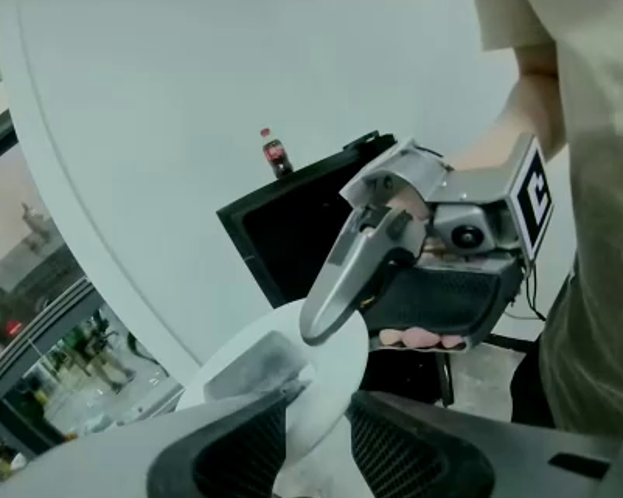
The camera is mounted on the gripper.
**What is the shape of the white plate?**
Round and flat

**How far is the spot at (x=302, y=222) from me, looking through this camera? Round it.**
approx. 20 in

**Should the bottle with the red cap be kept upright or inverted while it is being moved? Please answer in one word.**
Upright

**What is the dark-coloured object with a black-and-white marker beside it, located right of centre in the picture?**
A hand-held gripper device

